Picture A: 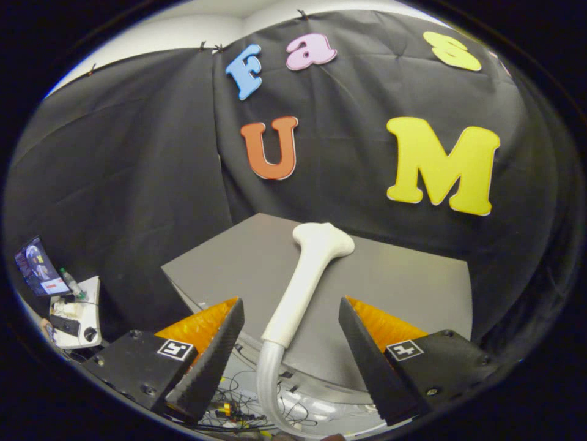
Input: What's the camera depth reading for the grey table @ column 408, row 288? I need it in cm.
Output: The range from the camera to the grey table @ column 408, row 288 is 25.2cm.
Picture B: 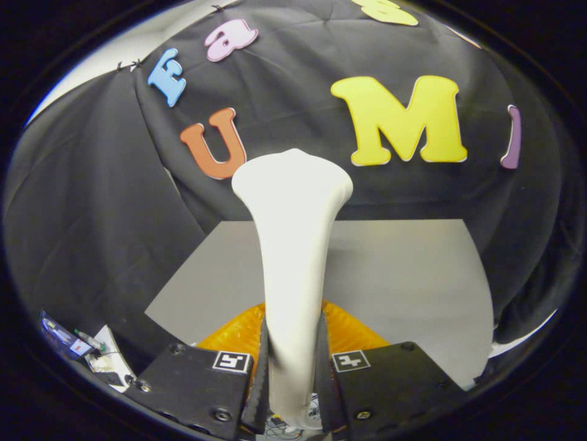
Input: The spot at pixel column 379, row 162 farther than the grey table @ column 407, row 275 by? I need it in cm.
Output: The camera's distance to the spot at pixel column 379, row 162 is greater than its distance to the grey table @ column 407, row 275 by 31.7cm.
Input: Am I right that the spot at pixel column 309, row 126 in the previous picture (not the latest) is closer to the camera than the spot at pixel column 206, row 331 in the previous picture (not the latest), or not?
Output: no
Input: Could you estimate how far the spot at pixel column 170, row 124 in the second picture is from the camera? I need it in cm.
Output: Along the camera's viewing axis, the spot at pixel column 170, row 124 in the second picture is 63.0cm out.
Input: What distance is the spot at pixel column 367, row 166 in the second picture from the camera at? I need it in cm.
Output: The z-distance from the camera to the spot at pixel column 367, row 166 in the second picture is 56.7cm.
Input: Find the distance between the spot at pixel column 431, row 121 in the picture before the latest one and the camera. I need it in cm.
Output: The depth of the spot at pixel column 431, row 121 in the picture before the latest one is 41.1cm.
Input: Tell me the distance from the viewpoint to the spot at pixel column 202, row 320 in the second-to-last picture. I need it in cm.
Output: The spot at pixel column 202, row 320 in the second-to-last picture lies at roughly 10.2cm from the camera.
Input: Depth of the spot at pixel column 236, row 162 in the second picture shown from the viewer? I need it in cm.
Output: The distance between the lens and the spot at pixel column 236, row 162 in the second picture shown is 69.6cm.
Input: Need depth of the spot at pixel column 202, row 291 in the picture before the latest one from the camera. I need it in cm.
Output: From the look of it, the spot at pixel column 202, row 291 in the picture before the latest one is 26.3cm from the camera.
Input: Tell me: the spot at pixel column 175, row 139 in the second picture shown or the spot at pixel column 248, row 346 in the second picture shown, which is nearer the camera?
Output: Out of the spot at pixel column 175, row 139 in the second picture shown and the spot at pixel column 248, row 346 in the second picture shown, closest to the camera is the spot at pixel column 248, row 346 in the second picture shown.
